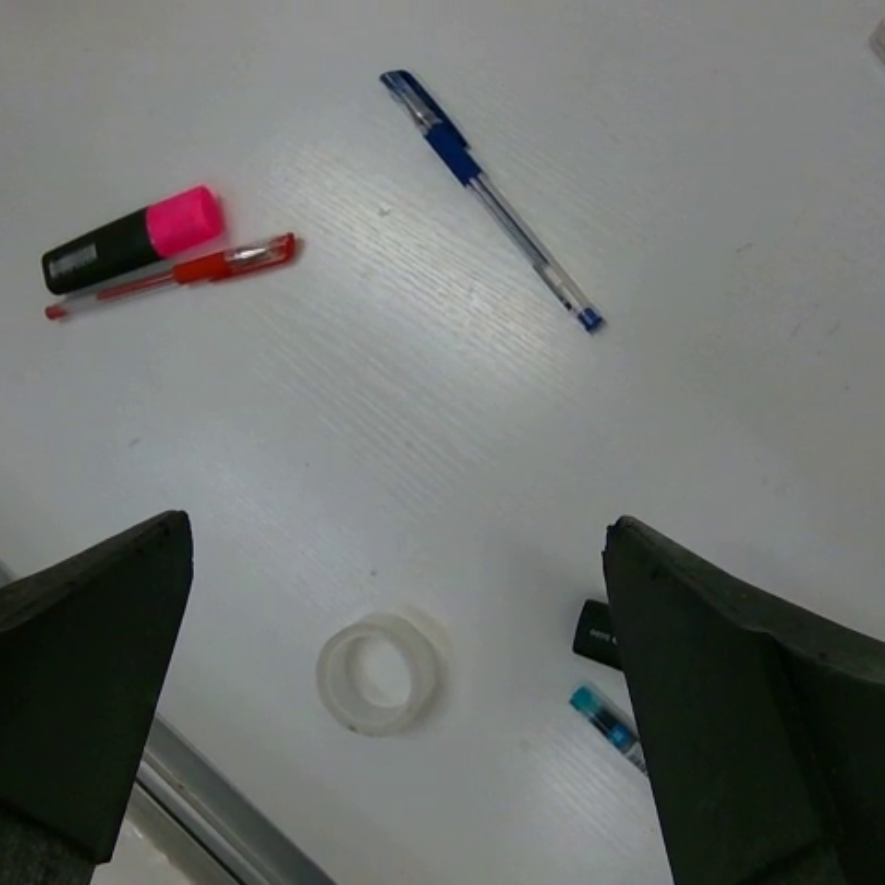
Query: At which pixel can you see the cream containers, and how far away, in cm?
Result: This photo doesn't show any cream containers.
Query: How far does the red pen located at (170,277) sit to either side of the jaws? Use a full sentence.
Result: Measured sideways from the fingers, the position of the red pen located at (170,277) is 12.2 cm left.
